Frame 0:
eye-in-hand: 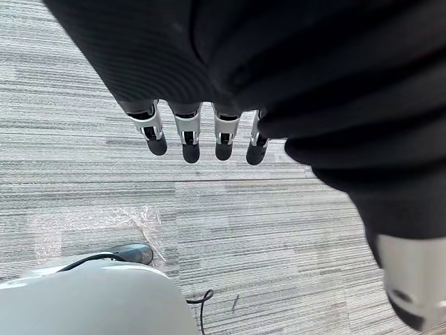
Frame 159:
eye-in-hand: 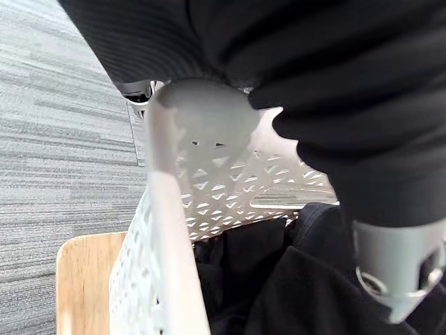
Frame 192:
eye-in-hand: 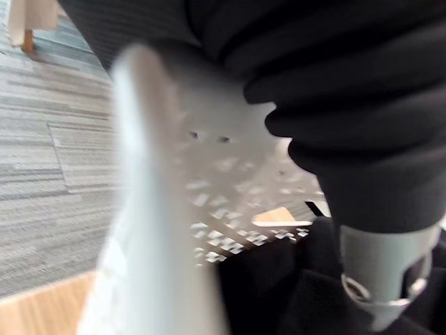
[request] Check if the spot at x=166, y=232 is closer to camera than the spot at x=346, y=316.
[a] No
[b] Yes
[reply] [b] Yes
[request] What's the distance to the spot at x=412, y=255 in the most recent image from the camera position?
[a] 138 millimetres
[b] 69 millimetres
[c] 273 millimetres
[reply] [b] 69 millimetres
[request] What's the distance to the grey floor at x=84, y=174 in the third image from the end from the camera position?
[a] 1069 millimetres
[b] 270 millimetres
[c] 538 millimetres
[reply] [c] 538 millimetres
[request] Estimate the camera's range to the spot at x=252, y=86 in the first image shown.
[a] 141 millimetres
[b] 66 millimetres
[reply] [b] 66 millimetres
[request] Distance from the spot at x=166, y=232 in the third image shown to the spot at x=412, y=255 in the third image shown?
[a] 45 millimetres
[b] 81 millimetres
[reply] [b] 81 millimetres
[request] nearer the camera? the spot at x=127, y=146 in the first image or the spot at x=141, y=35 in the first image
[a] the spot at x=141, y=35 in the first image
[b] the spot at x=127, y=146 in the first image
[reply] [a] the spot at x=141, y=35 in the first image
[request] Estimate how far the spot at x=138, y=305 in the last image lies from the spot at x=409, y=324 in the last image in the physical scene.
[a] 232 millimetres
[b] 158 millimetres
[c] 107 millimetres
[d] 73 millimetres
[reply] [c] 107 millimetres
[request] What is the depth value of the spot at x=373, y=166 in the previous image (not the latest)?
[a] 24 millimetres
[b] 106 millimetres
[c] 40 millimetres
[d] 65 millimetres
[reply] [d] 65 millimetres
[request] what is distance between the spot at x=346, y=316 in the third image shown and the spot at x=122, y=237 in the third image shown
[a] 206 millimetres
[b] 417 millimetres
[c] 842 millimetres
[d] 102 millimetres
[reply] [d] 102 millimetres
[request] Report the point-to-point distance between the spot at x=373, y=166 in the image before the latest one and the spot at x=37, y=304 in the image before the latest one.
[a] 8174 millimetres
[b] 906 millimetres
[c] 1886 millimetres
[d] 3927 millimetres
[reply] [b] 906 millimetres
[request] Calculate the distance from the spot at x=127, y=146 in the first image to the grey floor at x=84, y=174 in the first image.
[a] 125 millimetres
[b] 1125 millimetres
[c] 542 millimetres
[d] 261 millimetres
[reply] [a] 125 millimetres
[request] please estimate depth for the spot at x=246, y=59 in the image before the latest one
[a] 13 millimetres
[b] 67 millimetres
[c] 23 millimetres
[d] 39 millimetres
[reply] [b] 67 millimetres
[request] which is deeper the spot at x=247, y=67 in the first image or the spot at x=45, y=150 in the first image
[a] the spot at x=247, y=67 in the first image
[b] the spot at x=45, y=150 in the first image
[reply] [b] the spot at x=45, y=150 in the first image
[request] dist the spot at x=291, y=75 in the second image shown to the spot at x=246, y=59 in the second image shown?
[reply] 15 millimetres
